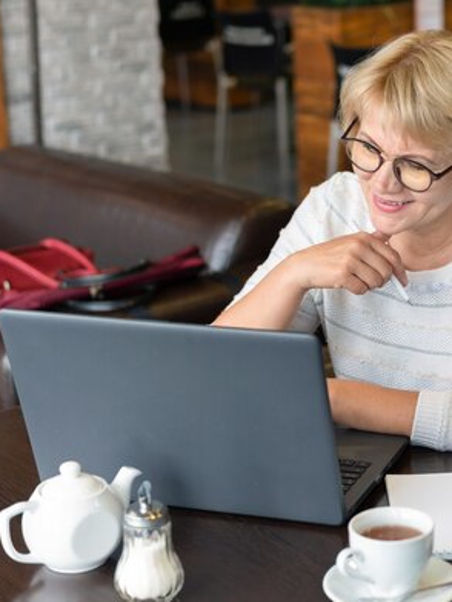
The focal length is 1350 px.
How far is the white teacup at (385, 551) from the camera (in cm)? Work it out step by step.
Opposite edges: (338, 554), (433, 553)
Actual size ≈ 9.2 cm
Apparent size = √((433 - 338)² + (554 - 553)²) = 95 px
Distance = focal length · actual size / apparent size = 1350 · 9.2 / 95 = 130.7 cm
